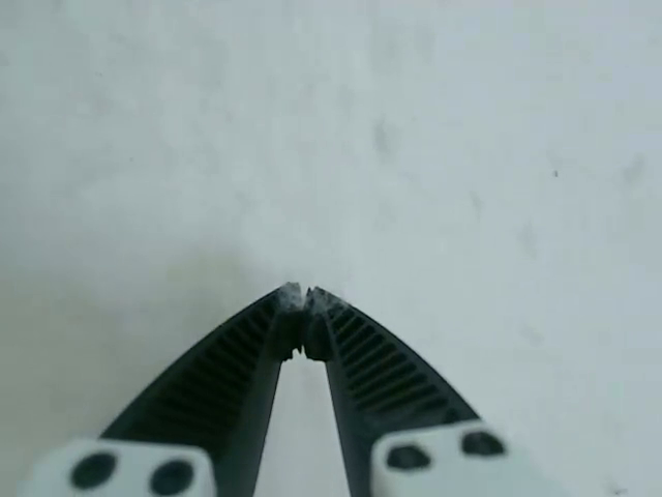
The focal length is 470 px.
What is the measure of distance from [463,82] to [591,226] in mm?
74

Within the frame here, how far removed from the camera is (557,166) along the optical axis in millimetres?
179

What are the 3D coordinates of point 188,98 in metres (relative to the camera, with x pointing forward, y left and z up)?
(0.152, 0.044, 0.046)

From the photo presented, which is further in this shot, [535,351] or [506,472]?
[535,351]

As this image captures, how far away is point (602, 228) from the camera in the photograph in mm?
182

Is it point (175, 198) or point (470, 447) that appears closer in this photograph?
point (470, 447)

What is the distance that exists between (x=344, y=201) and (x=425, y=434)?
9.4 cm

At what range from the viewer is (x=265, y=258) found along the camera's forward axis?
154mm

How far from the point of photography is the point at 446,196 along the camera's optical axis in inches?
6.65

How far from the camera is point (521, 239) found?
0.574 ft

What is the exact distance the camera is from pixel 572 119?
0.182m

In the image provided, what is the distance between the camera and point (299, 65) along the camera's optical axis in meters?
0.160

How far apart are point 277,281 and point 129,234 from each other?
0.048m

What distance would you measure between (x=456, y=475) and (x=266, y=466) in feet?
0.304

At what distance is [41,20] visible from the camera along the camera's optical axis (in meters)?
0.144

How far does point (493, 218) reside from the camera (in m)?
0.173

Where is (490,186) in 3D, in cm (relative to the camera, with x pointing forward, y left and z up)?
(17.3, -6.1, 2.0)

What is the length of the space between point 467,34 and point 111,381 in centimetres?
16.9

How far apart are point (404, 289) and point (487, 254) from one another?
3.5 centimetres

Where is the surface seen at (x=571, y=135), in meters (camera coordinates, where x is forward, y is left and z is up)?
(0.181, -0.095, 0.041)
